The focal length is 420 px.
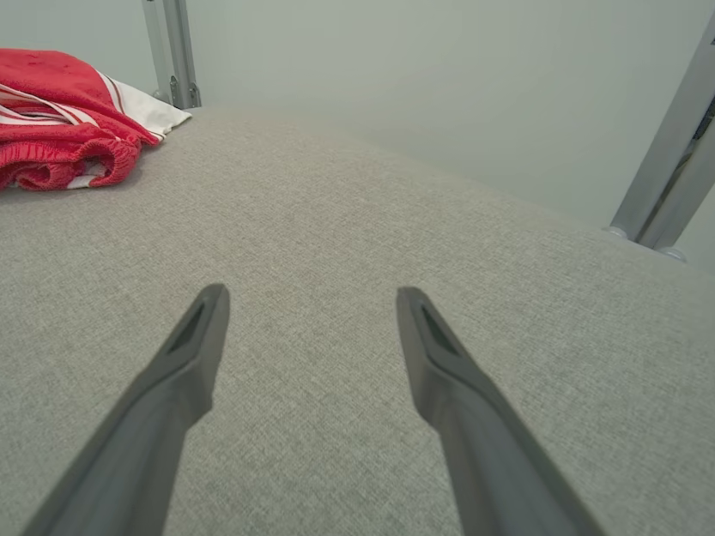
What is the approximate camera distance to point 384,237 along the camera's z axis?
29.1cm

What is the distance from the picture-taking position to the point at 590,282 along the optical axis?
27.7 centimetres

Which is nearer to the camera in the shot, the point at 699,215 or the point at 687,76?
the point at 687,76

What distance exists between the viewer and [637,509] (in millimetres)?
167

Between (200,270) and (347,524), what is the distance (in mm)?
163

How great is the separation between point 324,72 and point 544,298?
26.11 inches

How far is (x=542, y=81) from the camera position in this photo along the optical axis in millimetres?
578

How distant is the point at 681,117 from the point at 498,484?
0.60m

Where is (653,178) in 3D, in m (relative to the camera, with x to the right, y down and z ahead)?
(0.362, -0.110, 0.562)

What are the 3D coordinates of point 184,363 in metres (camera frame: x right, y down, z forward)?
(-0.033, 0.019, 0.078)

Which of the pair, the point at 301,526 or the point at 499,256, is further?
the point at 499,256

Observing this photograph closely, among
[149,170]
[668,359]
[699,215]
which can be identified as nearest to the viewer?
[668,359]

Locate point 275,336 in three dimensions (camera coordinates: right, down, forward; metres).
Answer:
(-0.043, 0.036, 0.216)

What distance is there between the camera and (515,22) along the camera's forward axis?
0.56 meters

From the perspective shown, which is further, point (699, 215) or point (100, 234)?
point (699, 215)

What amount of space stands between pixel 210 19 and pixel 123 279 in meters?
0.86

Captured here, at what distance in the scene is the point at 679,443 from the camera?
0.19 m

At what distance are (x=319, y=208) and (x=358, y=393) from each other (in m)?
0.16

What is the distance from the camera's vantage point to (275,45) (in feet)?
2.65

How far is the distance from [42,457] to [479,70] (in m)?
0.66

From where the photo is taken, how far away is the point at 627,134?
55.3cm

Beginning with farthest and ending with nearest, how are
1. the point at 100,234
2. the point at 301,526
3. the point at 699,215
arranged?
the point at 699,215 → the point at 100,234 → the point at 301,526

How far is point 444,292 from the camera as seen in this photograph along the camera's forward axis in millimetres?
251
